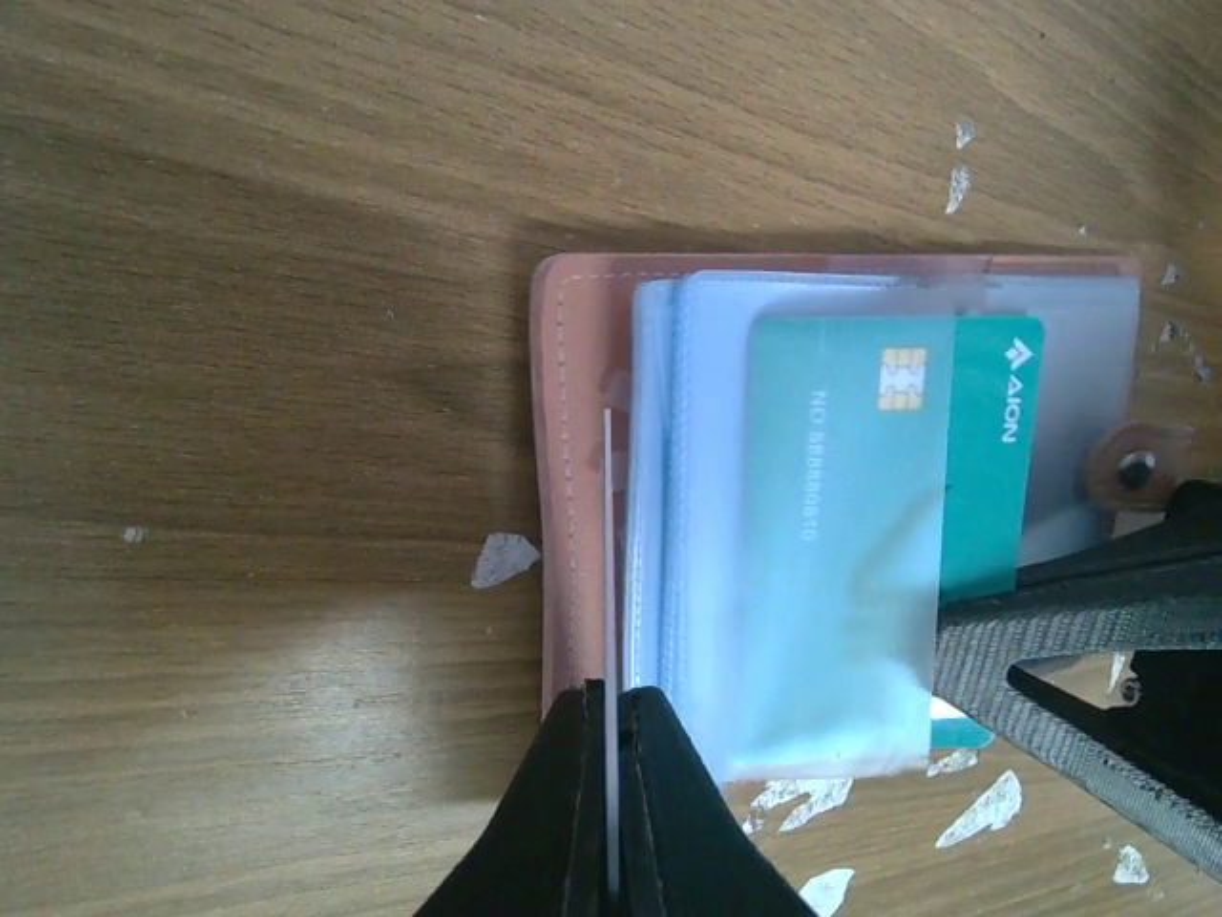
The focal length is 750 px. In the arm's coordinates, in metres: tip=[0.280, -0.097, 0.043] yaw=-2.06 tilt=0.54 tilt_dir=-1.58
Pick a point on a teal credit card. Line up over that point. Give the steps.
Teal credit card: at (888, 425)
Where the gripper would land: (516, 634)
Offset right in the picture ≈ 0.061 m
Offset up in the picture ≈ 0.032 m
Picture right, in the arm's axes = (cos(yaw), sin(yaw)) = (cos(-2.06), sin(-2.06)) = (-0.470, -0.883)
Picture up, in the arm's axes = (-sin(yaw), cos(yaw)) = (0.883, -0.470)
Move = offset right × picture right + offset up × picture up = 0.061 × (-0.470, -0.883) + 0.032 × (0.883, -0.470) = (0.000, -0.069) m
Goal = tip + move = (0.280, -0.097) + (0.000, -0.069) = (0.280, -0.166) m
Distance to move = √(0.000² + (-0.069)²) = 0.069 m
Lined up before the move (within 0.02 m)? 0.069 ≥ 0.02, so no
